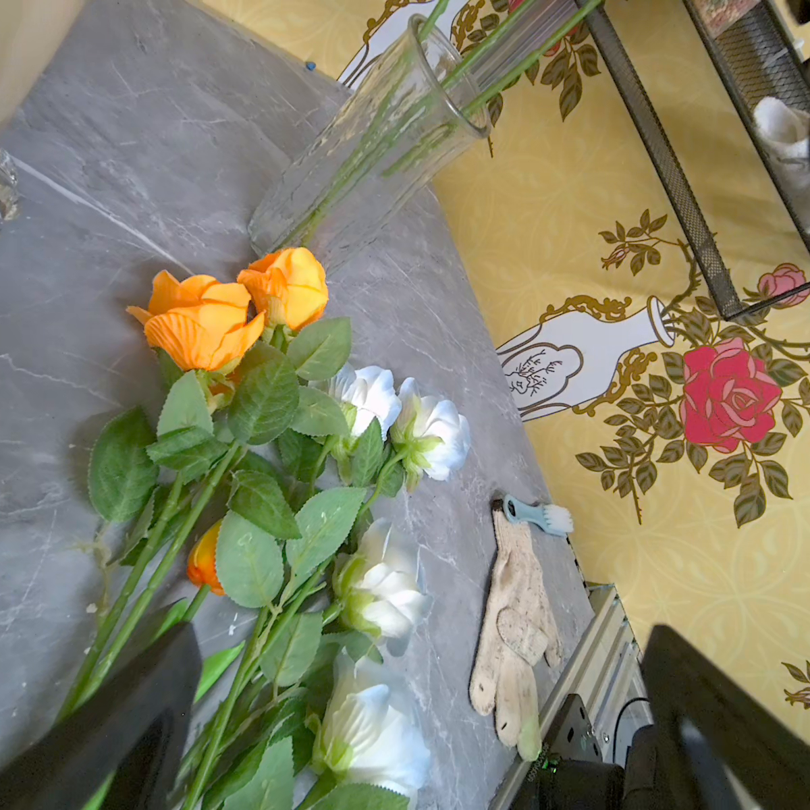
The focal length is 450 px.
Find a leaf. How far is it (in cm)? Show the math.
Position in the image: (124, 474)
Endpoints: (123, 413), (123, 522)
Size in pixels = 522 − 413 = 109 px
Actual size ≈ 5.5 cm
Depth = focal length × actual size ÷ size in pixels = 450 × 5.5 ÷ 109 = 22.7 cm
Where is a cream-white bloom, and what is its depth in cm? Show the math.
Position in the image: (372, 749)
Endpoints: (325, 712), (424, 741)
Size in pixels = √((424 − 325)² + (741 − 712)²) = 103 px
Actual size ≈ 5.6 cm
Depth = focal length × actual size ÷ size in pixels = 450 × 5.6 ÷ 103 = 24.5 cm
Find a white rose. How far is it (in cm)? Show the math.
Position in the image: (430, 431)
Endpoints: (422, 396), (440, 480)
Size in pixels = √((440 − 422)² + (480 − 396)²) = 86 px
Actual size ≈ 7.4 cm
Depth = focal length × actual size ÷ size in pixels = 450 × 7.4 ÷ 86 = 38.7 cm
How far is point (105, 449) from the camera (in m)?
0.232
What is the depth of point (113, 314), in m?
0.273
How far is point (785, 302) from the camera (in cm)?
51.8
